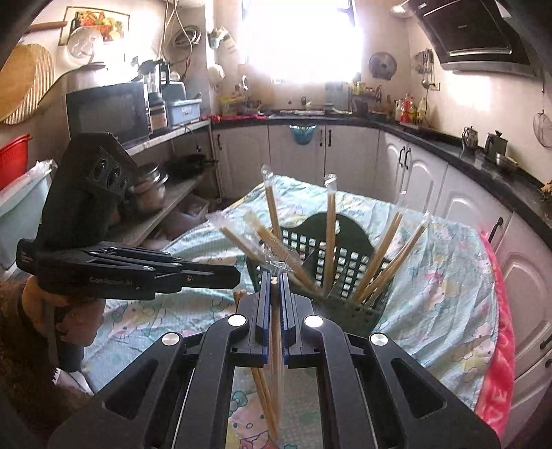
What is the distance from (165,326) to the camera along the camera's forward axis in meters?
0.29

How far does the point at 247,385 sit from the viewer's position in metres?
0.22

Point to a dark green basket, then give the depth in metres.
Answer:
(346, 306), 0.208 metres

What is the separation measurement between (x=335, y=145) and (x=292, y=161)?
339 millimetres

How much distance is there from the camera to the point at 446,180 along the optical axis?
64.0cm

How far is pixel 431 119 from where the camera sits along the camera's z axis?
1.24 meters

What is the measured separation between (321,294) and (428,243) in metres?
0.37

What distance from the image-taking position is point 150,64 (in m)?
0.70

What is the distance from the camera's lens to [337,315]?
0.22m

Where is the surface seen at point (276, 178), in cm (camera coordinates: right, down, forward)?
(0.8, -17.2, 74.6)

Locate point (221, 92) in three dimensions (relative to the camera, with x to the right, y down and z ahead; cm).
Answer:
(-51.0, -129.4, 170.0)

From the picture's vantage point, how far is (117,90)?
1.660ft

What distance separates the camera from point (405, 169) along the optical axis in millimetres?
1017

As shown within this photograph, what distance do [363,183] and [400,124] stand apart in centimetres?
57.4

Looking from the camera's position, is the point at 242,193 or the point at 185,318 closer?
the point at 185,318

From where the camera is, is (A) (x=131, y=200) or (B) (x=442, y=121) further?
(B) (x=442, y=121)

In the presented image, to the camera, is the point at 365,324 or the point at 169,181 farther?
the point at 169,181

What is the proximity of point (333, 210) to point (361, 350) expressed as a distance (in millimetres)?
193

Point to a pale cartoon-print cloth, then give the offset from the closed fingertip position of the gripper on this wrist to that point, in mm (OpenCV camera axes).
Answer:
[444, 276], offset (350, 66, 194)
